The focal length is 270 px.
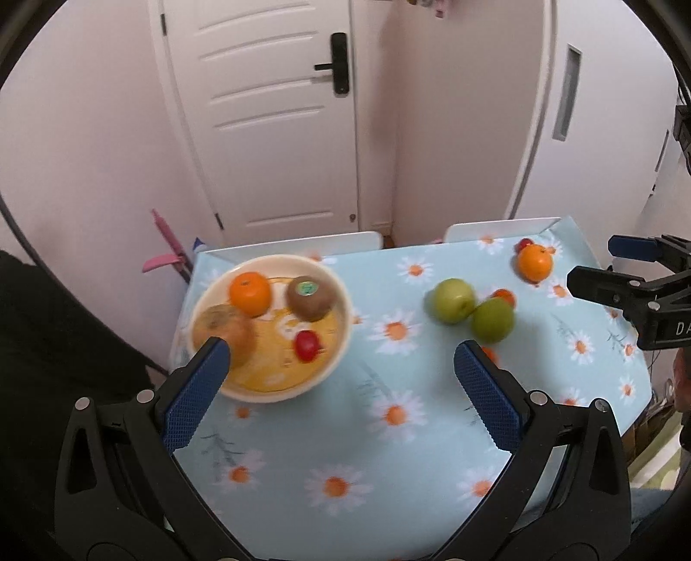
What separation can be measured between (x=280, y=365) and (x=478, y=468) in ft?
0.807

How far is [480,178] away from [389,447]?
0.570 meters

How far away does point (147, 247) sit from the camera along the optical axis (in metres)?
0.765

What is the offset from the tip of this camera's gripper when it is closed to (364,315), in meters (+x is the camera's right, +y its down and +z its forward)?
(0.025, 0.029, 0.195)

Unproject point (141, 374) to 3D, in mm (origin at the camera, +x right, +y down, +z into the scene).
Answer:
(-457, 251, 433)

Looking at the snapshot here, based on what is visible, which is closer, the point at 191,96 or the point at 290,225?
the point at 191,96

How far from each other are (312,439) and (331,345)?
0.356 ft

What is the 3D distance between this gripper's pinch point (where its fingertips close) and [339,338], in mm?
158

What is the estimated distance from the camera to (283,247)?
37.5 centimetres

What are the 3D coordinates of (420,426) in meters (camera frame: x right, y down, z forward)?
(0.078, 0.165, 0.226)

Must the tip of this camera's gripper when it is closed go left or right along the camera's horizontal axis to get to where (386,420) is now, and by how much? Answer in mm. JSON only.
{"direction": "right", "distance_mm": 44}

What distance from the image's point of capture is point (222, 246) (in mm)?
1415

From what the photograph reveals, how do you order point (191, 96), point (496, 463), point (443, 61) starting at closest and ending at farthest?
point (496, 463), point (443, 61), point (191, 96)

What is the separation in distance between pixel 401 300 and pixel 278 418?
20.8 cm

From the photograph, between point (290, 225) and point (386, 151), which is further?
point (290, 225)

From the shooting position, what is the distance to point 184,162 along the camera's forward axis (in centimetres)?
102.1

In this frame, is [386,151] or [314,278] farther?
[386,151]

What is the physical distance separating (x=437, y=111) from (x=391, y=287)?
62.2 cm

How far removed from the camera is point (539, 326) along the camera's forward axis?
28.8cm

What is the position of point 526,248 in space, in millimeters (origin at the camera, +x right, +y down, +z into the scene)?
(278, -23, 338)

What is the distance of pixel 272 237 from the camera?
145.7cm

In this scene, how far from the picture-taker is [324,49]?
0.788m

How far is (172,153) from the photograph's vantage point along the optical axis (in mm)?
913

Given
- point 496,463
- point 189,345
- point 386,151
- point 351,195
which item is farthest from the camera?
point 351,195

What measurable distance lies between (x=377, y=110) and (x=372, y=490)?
47.41 inches

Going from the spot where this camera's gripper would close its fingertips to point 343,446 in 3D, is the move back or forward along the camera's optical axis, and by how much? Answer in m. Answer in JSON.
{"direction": "forward", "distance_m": 0.087}

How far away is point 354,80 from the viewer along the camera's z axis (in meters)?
0.901
